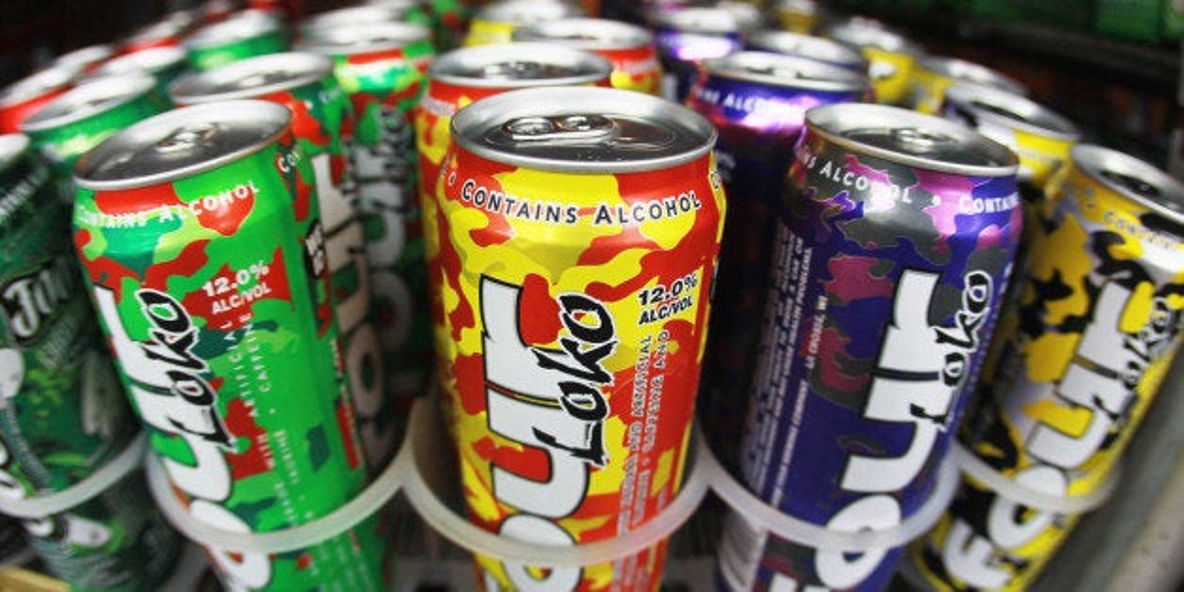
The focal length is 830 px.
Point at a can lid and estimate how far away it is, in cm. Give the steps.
Position in the image: (583, 131)
Edge pixels: (453, 125), (715, 134)
Size in pixels = √((715 - 453)² + (134 - 125)²) = 262 px
Real size ≈ 6.9 cm
Distance from the camera = focal length × real size / size in pixels = 830 × 6.9 / 262 = 21.9 cm
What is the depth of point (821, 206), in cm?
20.9
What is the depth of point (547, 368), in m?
0.198
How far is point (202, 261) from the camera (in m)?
0.195
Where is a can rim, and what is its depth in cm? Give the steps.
Position in the image: (579, 108)
Edge pixels: (451, 121), (717, 132)
Size in pixels = √((717 - 451)² + (132 - 121)²) = 266 px
Real size ≈ 7.3 cm
Distance from the camera = focal length × real size / size in pixels = 830 × 7.3 / 266 = 22.8 cm
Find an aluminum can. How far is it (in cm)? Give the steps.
Position in the image: (338, 212)
Edge pixels: (274, 53), (387, 460)
Size in pixels = √((387 - 274)² + (460 - 53)²) = 422 px
Real size ≈ 13.4 cm
Distance from the camera = focal length × real size / size in pixels = 830 × 13.4 / 422 = 26.4 cm
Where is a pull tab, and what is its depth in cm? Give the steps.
Position in the image: (560, 129)
Edge pixels: (502, 129), (615, 127)
Size in pixels = √((615 - 502)² + (129 - 127)²) = 113 px
Real size ≈ 3.0 cm
Distance from the camera = focal length × real size / size in pixels = 830 × 3.0 / 113 = 22.0 cm
